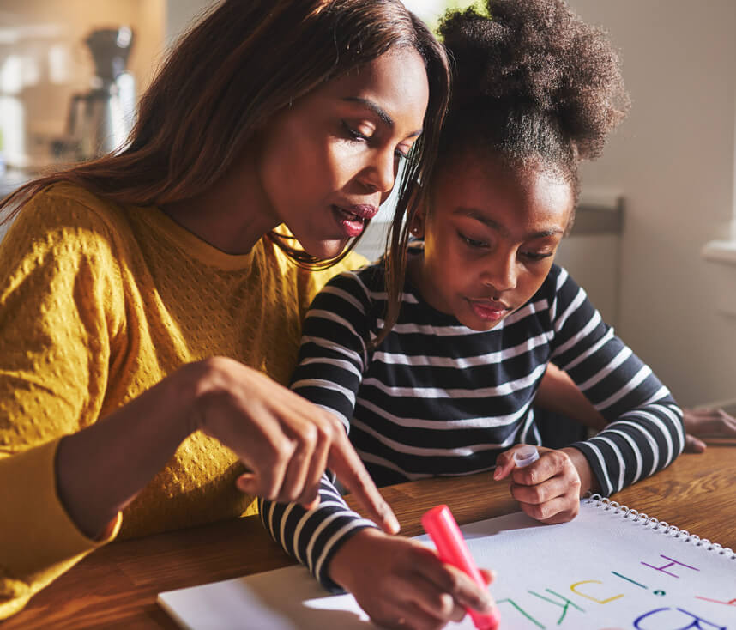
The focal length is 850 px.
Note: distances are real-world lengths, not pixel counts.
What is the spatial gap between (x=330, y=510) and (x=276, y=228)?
44 cm

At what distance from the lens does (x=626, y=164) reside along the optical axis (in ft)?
5.92

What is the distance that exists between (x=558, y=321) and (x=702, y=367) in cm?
78

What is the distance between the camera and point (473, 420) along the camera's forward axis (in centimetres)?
101

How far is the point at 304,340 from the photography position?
948 millimetres

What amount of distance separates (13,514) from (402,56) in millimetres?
523

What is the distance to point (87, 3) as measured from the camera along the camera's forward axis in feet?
12.6

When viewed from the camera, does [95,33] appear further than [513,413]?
Yes

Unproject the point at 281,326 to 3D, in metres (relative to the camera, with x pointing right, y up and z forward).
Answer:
(-0.10, -0.01, 0.96)

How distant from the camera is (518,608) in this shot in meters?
0.64

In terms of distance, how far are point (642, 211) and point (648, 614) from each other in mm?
1281

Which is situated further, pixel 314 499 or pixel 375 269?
pixel 375 269

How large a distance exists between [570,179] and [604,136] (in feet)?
0.30

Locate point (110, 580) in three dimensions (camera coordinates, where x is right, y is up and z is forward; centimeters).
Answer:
(-21, -22, 69)

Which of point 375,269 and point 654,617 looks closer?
point 654,617

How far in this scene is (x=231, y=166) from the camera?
87 cm

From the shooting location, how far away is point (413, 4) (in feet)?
8.43

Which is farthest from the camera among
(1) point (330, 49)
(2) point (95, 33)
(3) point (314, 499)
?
(2) point (95, 33)

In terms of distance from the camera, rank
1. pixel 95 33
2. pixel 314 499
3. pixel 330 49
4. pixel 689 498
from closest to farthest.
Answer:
pixel 314 499 → pixel 330 49 → pixel 689 498 → pixel 95 33

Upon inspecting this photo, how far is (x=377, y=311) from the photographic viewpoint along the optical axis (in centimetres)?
99

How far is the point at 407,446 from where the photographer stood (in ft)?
3.28

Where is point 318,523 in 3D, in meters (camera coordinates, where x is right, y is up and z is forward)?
(-0.04, -0.17, 0.71)

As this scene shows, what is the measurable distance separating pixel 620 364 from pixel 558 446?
0.28 m
